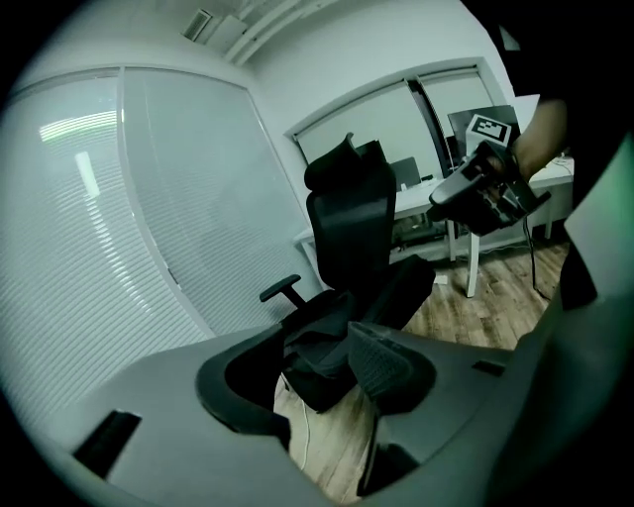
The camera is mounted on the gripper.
**Question:** Calculate the distance from the surface at x=439, y=242 to the surface at x=214, y=265. I need it in millimeters.
**Answer:** 2201 millimetres

**Question:** Is the surface at x=190, y=228 or the surface at x=389, y=244 the nearer one?
**Answer:** the surface at x=389, y=244

**Question:** Which is closer to where the photo was taken from, the surface at x=439, y=242 or the surface at x=214, y=265?
**Answer:** the surface at x=214, y=265

**Question:** The surface at x=243, y=180 or the surface at x=440, y=241: which one is nearer the camera?
**Answer:** the surface at x=243, y=180

**Question:** From this vantage point, how far off is the surface at x=284, y=206, in millimeters?
**Answer:** 1326 millimetres

